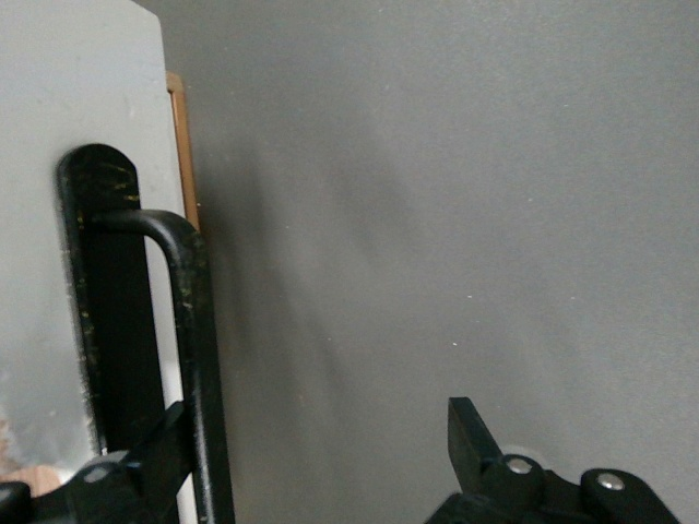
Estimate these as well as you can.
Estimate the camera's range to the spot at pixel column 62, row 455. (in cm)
approx. 14.0 cm
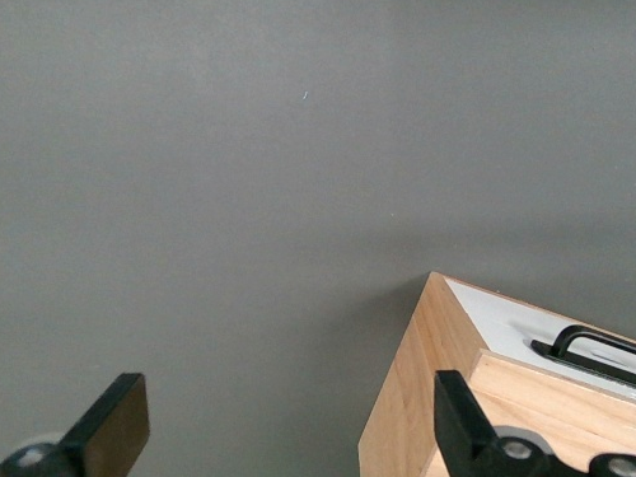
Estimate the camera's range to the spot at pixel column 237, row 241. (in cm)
approx. 59.5 cm
